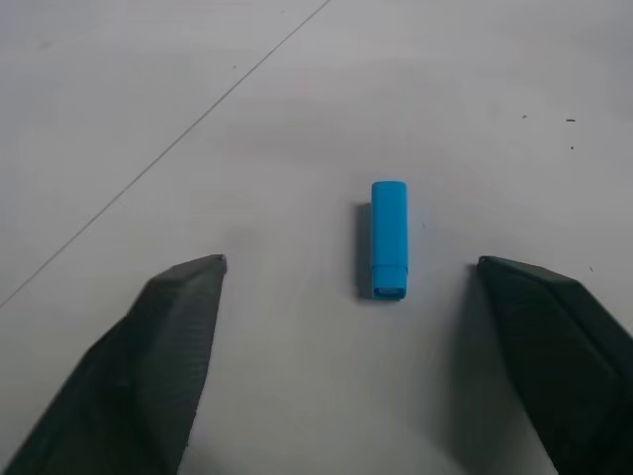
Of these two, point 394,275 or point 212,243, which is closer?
point 394,275

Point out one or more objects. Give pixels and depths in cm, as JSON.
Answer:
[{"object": "cap", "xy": [391, 240], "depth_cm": 10.3}]

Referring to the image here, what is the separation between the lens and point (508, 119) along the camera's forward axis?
13.8cm

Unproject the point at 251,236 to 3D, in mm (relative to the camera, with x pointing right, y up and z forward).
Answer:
(-21, 0, 125)

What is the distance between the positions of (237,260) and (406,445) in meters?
0.068

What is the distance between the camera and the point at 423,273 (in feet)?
0.359

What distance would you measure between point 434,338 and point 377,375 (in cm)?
1.7

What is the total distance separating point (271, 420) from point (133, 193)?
100 mm

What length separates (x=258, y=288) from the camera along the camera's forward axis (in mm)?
113

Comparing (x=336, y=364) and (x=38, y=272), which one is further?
(x=38, y=272)

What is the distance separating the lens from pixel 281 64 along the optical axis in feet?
0.579

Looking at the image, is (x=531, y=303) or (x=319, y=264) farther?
(x=319, y=264)

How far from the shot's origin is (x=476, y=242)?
0.112m

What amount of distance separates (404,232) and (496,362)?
0.128 feet

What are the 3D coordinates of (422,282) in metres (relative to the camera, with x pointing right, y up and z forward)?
(0.029, -0.012, 0.108)

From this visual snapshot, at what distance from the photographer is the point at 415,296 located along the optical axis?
4.16 inches

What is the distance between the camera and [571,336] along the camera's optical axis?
0.063 meters

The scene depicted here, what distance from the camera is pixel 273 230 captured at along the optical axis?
0.411 ft
